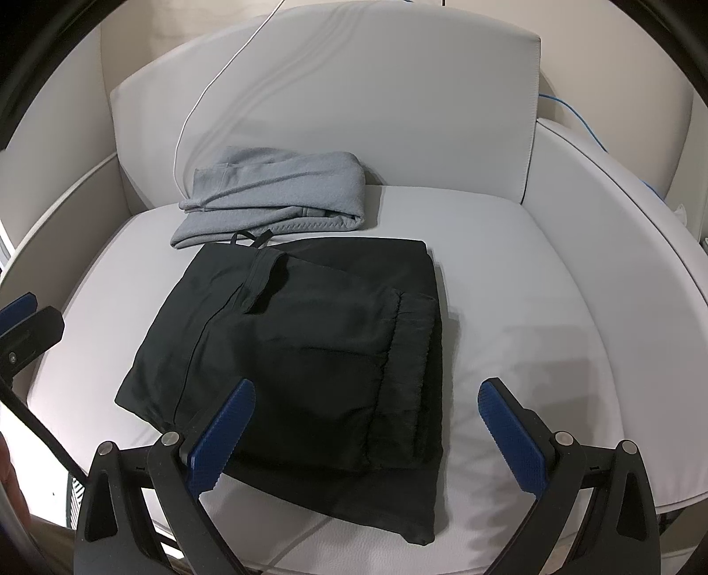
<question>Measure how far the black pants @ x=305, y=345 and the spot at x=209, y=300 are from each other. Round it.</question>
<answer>0.11 metres.</answer>
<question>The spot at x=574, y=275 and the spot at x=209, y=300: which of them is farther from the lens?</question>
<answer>The spot at x=574, y=275.</answer>
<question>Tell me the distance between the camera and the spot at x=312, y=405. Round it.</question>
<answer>0.19 metres.</answer>
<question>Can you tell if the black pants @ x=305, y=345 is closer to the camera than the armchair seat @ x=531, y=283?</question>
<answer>Yep.</answer>
